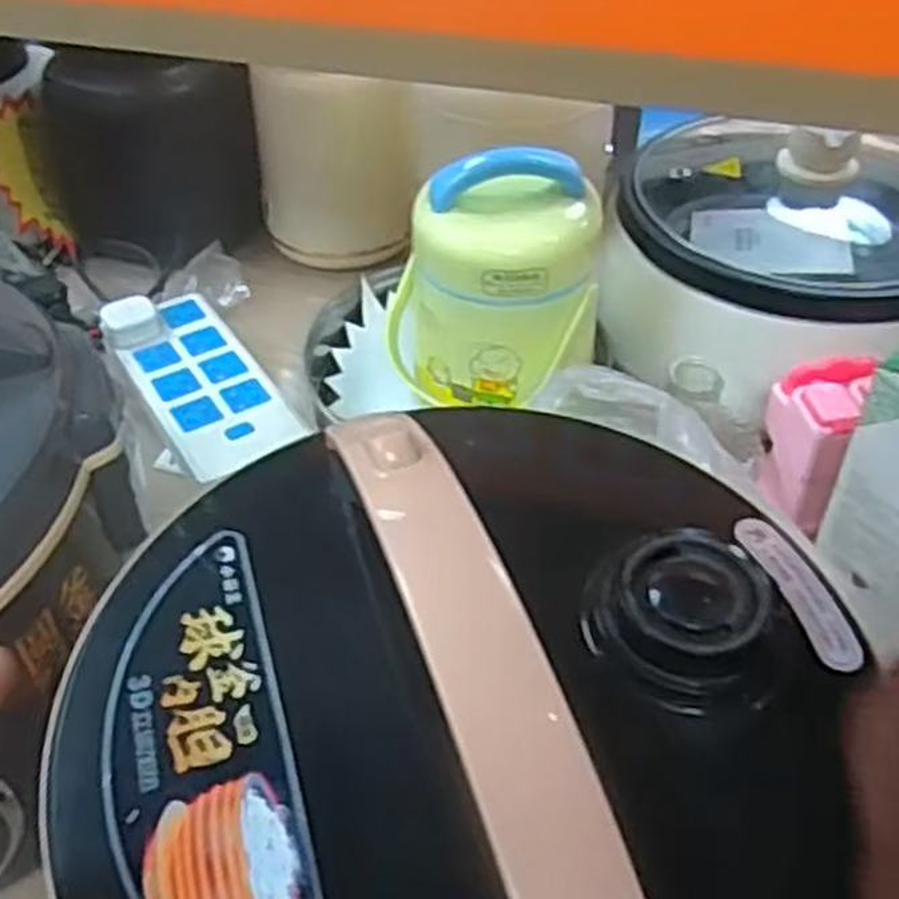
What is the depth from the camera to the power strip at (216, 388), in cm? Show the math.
Opposite edges: (132, 296), (252, 463)
Real size across the line of sight ≈ 16.7 cm
Size in pixels = √((252 - 132)² + (463 - 296)²) = 206 px
Focal length ≈ 1000 px
Distance = focal length · real size / size in pixels = 1000 · 16.7 / 206 = 81.1 cm
